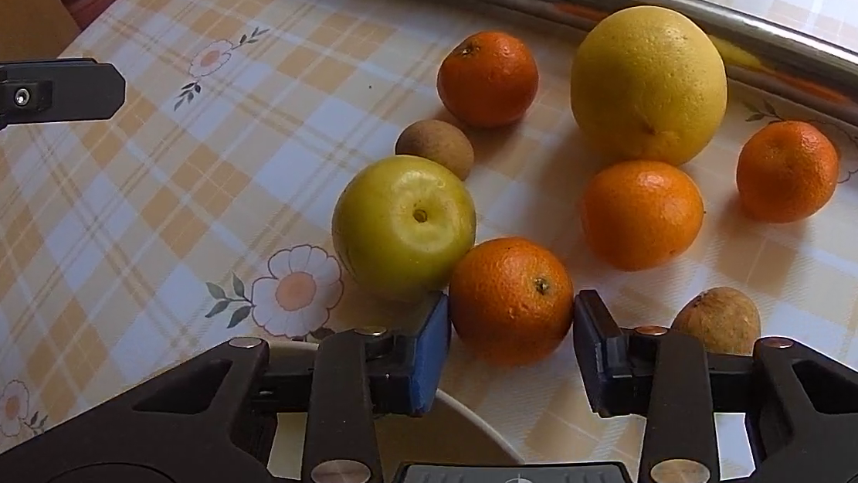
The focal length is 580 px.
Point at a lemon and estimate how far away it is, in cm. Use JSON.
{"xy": [647, 88], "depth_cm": 17.5}
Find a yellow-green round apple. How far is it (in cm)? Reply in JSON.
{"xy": [403, 221], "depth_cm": 16.7}
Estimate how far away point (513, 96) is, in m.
0.219
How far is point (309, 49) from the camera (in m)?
0.291
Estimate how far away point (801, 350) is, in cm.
8.3
